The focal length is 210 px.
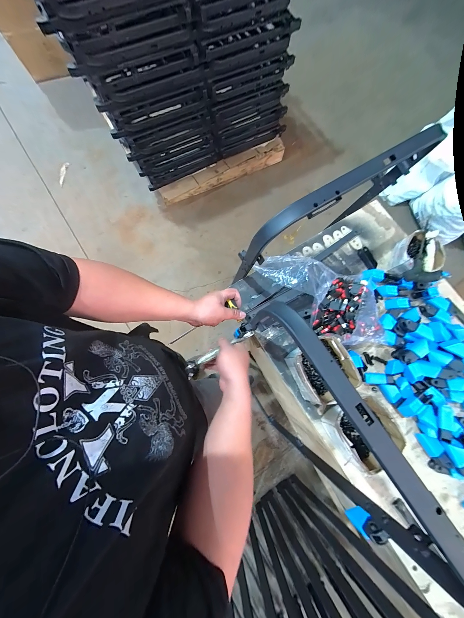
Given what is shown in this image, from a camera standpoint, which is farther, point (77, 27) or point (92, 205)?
point (92, 205)

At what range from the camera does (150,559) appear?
0.637 ft

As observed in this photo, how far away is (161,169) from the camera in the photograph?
4.401ft

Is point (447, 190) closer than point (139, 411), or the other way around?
point (139, 411)

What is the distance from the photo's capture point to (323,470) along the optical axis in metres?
0.661

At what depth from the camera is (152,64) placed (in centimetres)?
89.4

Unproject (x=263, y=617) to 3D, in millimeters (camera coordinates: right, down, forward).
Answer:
(159, 1546, 1050)

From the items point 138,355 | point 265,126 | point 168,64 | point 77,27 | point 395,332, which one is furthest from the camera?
point 265,126

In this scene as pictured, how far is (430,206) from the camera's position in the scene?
5.038 feet

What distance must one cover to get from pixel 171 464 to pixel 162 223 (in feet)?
5.206

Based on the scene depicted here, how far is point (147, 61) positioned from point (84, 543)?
1432 mm

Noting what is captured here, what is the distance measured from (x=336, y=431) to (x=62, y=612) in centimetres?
55.0

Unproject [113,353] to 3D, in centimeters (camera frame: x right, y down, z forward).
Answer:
(-17.5, 6.6, 30.9)

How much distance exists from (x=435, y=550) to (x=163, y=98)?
1.714 metres

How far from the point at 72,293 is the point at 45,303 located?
4.6 cm

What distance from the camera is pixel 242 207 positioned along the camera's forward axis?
1.565 meters

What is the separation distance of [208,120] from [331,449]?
1.656 metres

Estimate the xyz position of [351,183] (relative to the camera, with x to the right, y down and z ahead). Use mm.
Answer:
(224, -235, 394)

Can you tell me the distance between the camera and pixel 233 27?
94.4 cm

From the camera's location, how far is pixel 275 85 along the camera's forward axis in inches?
48.23

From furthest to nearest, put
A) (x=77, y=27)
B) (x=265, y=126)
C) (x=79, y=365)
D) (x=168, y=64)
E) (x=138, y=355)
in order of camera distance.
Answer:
(x=265, y=126), (x=168, y=64), (x=77, y=27), (x=138, y=355), (x=79, y=365)

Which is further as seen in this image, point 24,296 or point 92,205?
point 92,205

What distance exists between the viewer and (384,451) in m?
0.277
